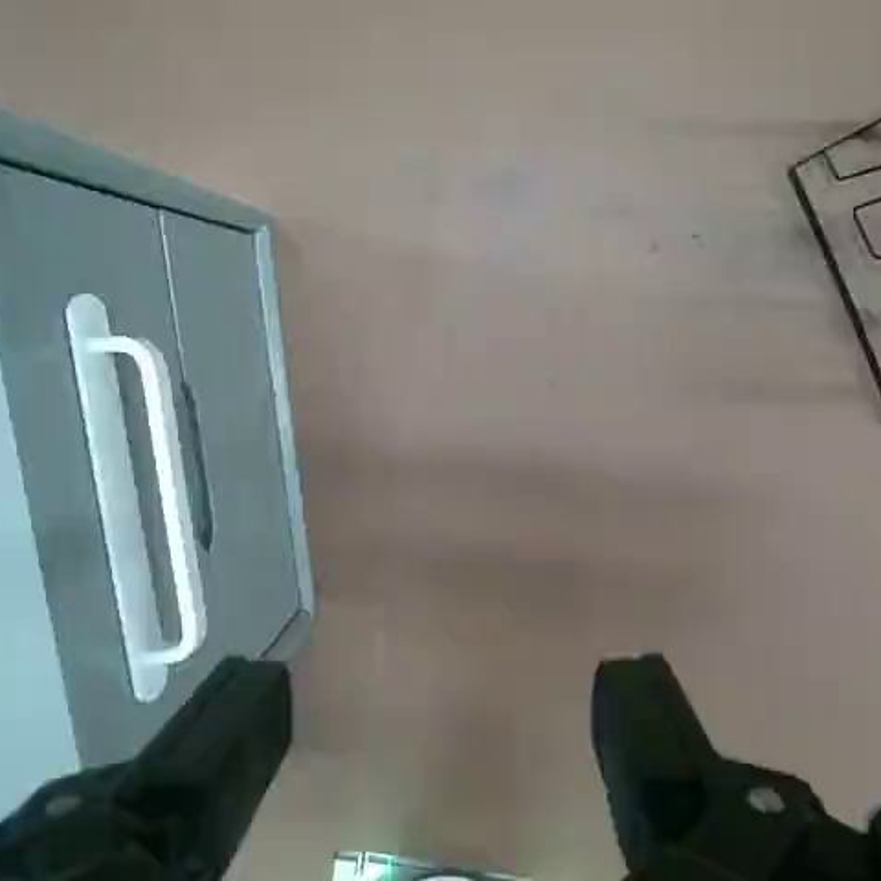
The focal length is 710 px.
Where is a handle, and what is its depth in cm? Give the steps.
Position in the image: (92, 340)
Edges: (116, 337), (171, 664)
Size in pixels = √((171 - 116)² + (664 - 337)²) = 332 px
True size ≈ 16.6 cm
Depth = focal length · true size / size in pixels = 710 · 16.6 / 332 = 35.5 cm
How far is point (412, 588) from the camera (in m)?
0.624
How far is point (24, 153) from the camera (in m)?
0.290
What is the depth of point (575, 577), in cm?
61.6
